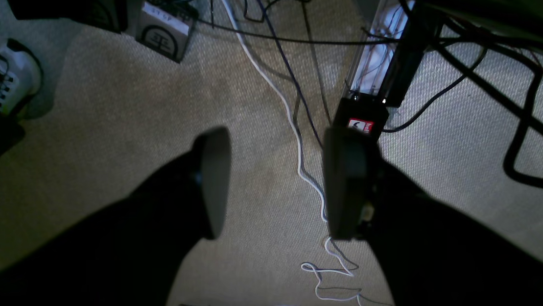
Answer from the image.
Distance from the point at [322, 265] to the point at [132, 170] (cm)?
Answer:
About 59.8 cm apart.
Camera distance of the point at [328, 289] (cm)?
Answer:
About 84.0 cm from the camera.
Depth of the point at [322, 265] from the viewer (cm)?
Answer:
Close to 79.1 cm.
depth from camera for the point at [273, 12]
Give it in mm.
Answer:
The camera is 464 mm from the point at [273, 12].
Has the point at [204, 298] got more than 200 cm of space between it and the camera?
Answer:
No.
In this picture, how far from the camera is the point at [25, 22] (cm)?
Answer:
52.2 cm.
